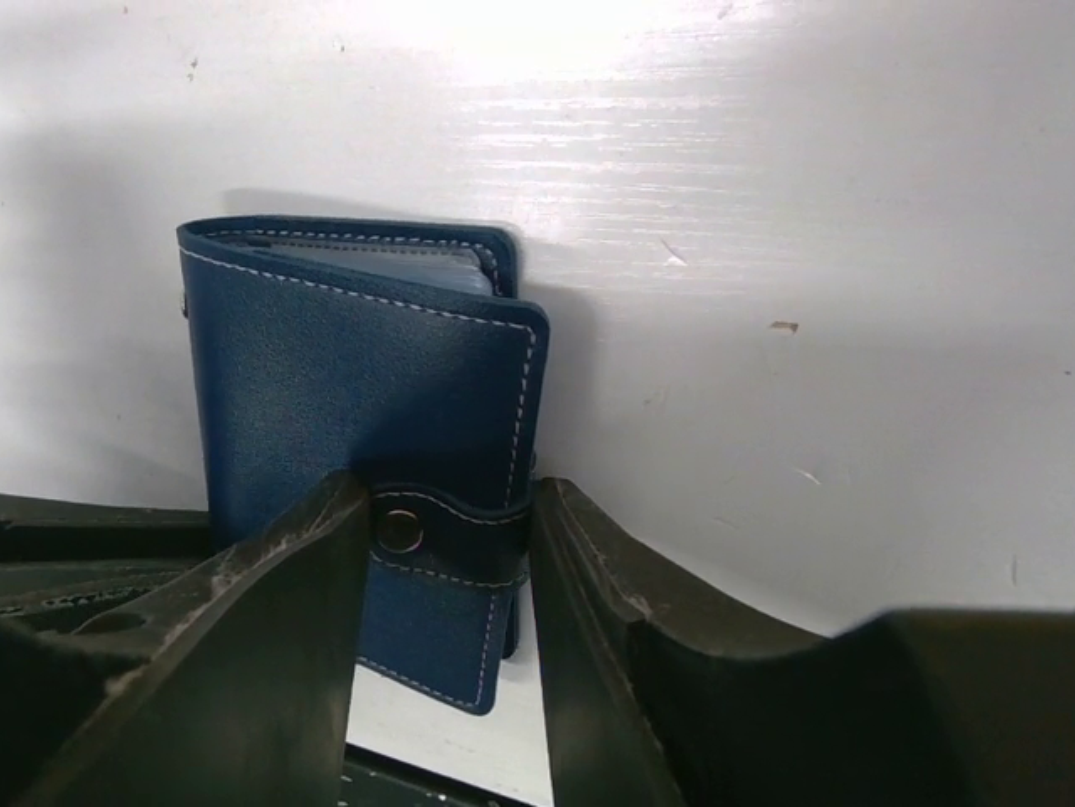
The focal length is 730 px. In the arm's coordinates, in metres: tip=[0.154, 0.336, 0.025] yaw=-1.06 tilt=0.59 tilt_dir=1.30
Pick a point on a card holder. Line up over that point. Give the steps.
Card holder: at (370, 337)
Going straight down, the gripper lands at: (449, 489)
Error right in the picture: about -0.013 m
Error up in the picture: about 0.034 m
Picture right, in the arm's axes = (cos(yaw), sin(yaw)) = (cos(-1.06), sin(-1.06)) = (0.489, -0.872)
Picture up, in the arm's axes = (-sin(yaw), cos(yaw)) = (0.872, 0.489)
Move = error right * picture right + error up * picture up = -0.013 * (0.489, -0.872) + 0.034 * (0.872, 0.489) = (0.023, 0.028) m
New position = tip + move = (0.154, 0.336) + (0.023, 0.028) = (0.177, 0.364) m
Distance to move = sqrt(0.023^2 + 0.028^2) = 0.036 m
Lined up to begin with (within 0.02 m)? 0.036 >= 0.02, so no
